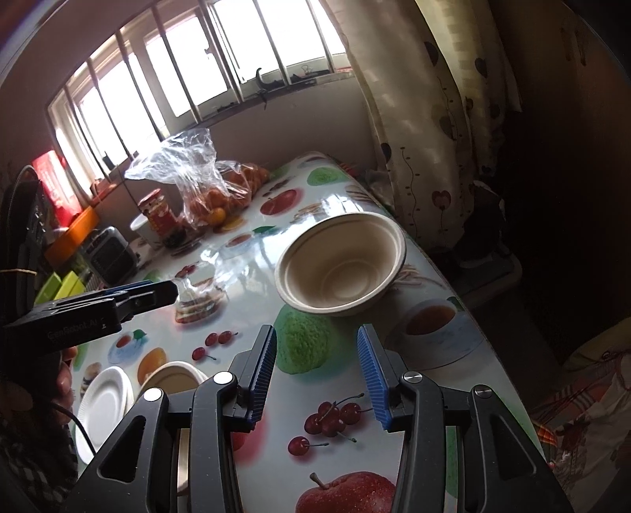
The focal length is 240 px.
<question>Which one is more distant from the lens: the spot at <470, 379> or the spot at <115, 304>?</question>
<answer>It would be the spot at <470, 379>.</answer>
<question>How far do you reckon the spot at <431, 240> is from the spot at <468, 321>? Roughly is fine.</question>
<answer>~13 inches</answer>
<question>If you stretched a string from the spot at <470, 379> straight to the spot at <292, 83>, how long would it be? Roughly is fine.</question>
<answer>It's about 30 inches.</answer>
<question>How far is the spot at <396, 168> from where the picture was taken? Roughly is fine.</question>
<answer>18 inches, roughly.</answer>
